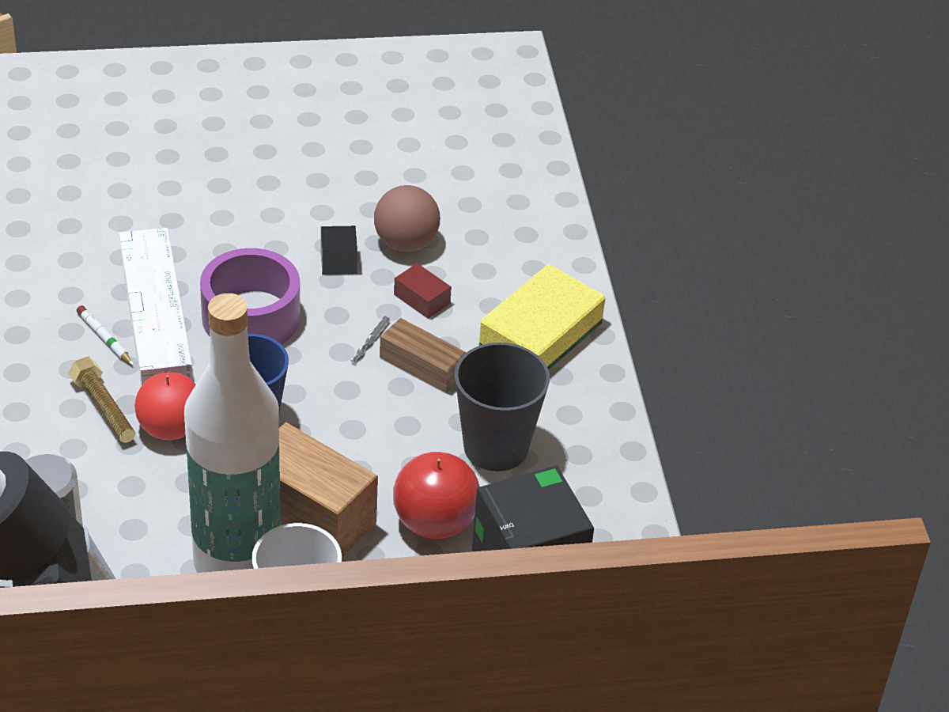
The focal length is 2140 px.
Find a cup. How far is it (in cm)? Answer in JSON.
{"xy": [500, 388], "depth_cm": 196.4}
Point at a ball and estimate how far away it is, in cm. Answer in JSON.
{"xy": [406, 218], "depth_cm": 210.9}
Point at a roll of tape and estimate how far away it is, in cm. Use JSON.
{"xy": [255, 278], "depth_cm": 209.2}
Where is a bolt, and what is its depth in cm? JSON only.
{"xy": [91, 381], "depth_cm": 197.9}
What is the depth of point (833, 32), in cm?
382.6
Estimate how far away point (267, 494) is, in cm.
177.0
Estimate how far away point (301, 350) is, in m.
2.049
